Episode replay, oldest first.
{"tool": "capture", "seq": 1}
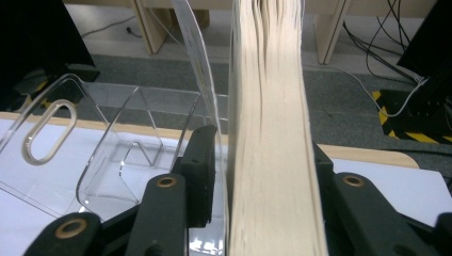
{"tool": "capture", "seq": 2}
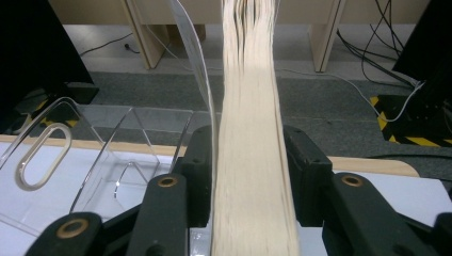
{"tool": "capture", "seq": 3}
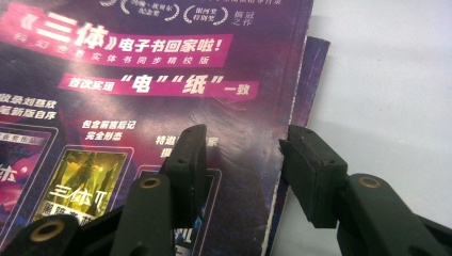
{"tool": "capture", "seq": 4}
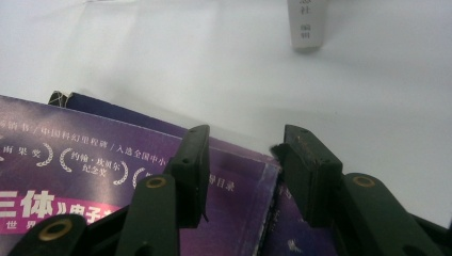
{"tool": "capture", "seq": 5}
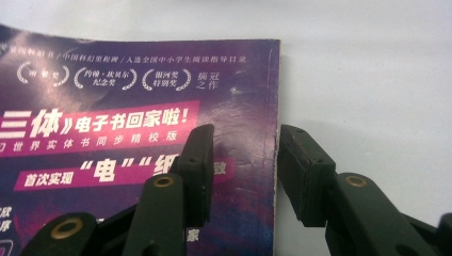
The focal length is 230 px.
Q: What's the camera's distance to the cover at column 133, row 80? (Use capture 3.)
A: 0.12 m.
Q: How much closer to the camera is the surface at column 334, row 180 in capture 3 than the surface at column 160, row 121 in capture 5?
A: 0.05 m.
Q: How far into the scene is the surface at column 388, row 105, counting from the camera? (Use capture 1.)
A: 1.24 m.
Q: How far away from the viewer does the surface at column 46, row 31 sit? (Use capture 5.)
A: 0.18 m.
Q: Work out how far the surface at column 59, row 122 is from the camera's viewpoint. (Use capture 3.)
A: 0.11 m.
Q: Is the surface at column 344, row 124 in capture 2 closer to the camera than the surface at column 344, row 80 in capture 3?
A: No.
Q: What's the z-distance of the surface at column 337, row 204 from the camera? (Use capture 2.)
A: 0.06 m.
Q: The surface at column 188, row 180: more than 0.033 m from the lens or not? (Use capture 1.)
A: Yes.
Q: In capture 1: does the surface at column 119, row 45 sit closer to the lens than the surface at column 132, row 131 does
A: No.
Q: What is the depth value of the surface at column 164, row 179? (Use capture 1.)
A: 0.07 m.
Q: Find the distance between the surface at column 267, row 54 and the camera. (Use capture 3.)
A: 0.13 m.
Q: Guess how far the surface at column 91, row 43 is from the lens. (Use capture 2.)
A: 2.00 m.
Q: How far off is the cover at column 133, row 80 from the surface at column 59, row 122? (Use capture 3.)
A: 0.04 m.
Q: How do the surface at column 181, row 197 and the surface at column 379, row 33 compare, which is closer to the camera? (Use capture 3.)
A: The surface at column 181, row 197.
